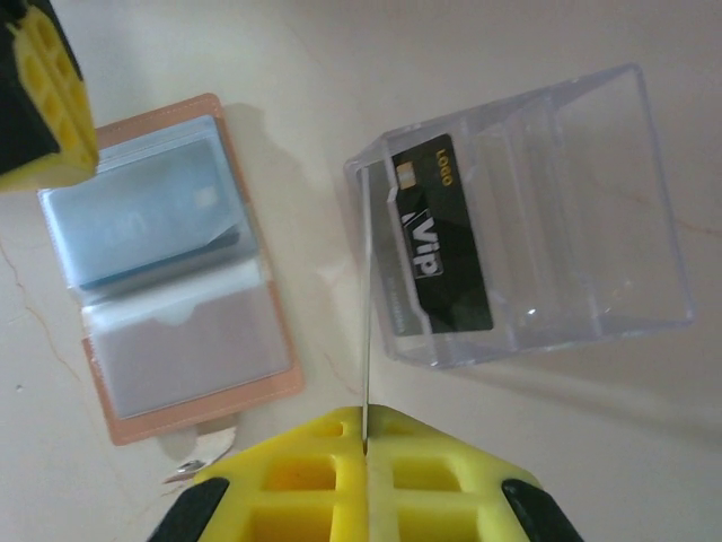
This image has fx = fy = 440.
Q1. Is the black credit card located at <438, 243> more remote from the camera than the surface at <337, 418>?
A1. yes

